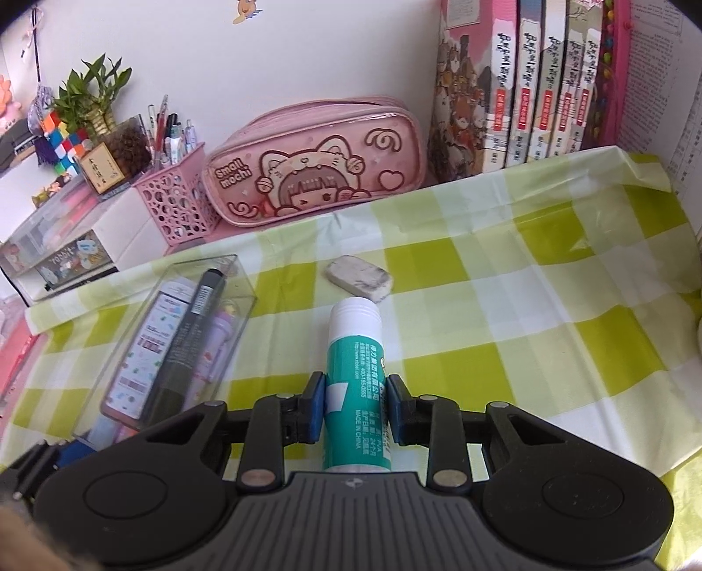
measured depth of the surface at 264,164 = 28.2 centimeters
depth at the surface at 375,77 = 30.0 centimeters
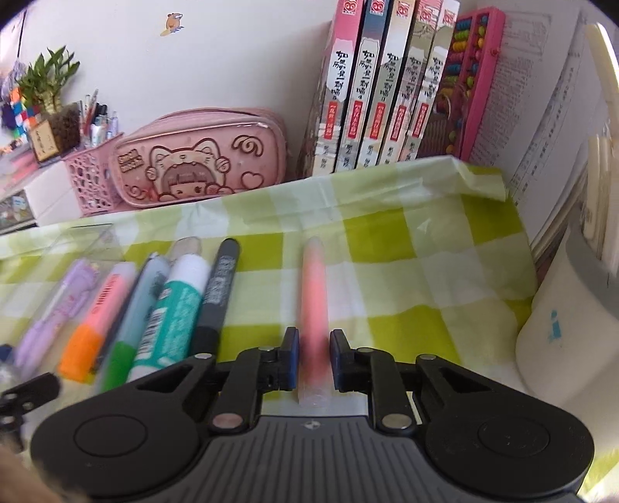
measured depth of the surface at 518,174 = 19.5 centimeters
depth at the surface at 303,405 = 12.5 centimeters
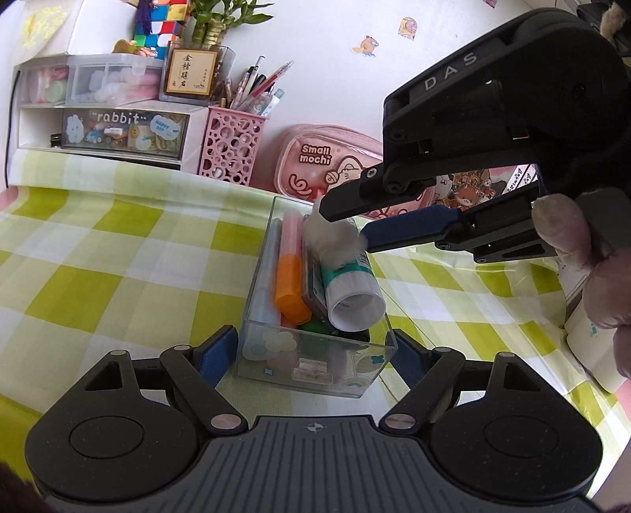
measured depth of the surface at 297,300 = 14.7 centimeters
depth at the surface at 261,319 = 13.0 centimeters
